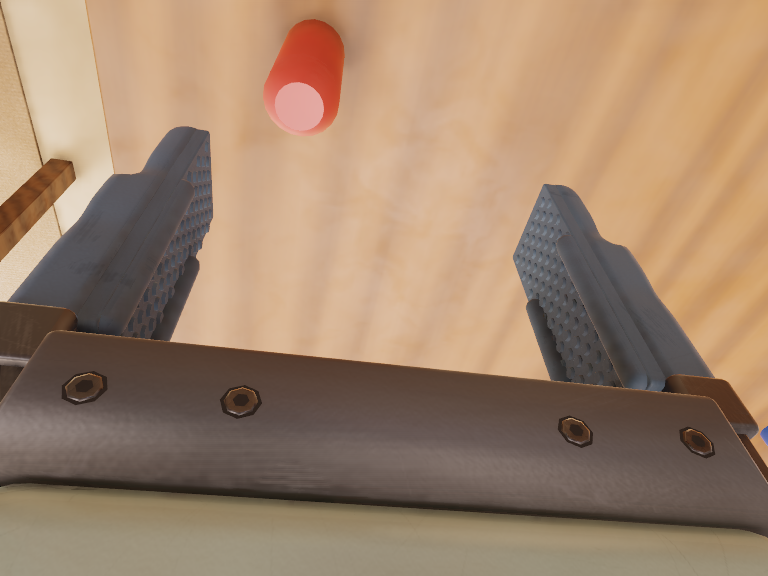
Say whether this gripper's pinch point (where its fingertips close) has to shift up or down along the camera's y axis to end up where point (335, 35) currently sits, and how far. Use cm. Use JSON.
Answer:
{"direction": "up", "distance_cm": 10.1}

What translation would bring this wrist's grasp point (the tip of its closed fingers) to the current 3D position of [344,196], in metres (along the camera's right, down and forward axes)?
(-0.023, -0.032, 0.171)

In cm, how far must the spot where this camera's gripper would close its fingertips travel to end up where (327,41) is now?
12.6

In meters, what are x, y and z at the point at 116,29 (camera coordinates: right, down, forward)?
(-0.136, -0.132, 0.257)

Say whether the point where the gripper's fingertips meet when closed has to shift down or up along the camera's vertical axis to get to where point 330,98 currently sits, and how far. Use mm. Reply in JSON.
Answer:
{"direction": "up", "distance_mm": 52}

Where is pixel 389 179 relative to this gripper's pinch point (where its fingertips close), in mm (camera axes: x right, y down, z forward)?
(6, -41, 165)

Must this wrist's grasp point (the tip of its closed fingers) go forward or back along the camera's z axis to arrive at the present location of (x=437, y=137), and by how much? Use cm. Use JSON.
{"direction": "forward", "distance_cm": 14.8}

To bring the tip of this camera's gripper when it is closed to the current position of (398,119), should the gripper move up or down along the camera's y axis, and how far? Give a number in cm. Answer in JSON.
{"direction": "up", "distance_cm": 7.1}

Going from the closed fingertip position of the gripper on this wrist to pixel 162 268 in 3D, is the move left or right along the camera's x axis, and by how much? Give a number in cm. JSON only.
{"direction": "left", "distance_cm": 4.5}

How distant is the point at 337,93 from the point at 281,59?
0.089 feet

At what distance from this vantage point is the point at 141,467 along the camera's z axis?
53 mm

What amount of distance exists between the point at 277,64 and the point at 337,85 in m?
0.026

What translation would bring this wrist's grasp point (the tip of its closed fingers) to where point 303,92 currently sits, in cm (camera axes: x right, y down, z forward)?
(-3.0, -5.2, 5.2)

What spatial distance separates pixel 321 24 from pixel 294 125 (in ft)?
0.247

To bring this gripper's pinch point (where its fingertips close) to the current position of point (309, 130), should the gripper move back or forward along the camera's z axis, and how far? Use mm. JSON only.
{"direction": "forward", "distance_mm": 64}

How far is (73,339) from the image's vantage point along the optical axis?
0.208ft

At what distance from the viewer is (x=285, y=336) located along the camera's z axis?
15.86 inches

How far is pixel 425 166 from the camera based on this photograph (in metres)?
0.311

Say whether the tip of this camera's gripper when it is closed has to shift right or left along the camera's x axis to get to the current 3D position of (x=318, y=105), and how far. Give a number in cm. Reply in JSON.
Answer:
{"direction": "left", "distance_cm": 2.4}

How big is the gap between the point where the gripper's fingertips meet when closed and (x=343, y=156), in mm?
164
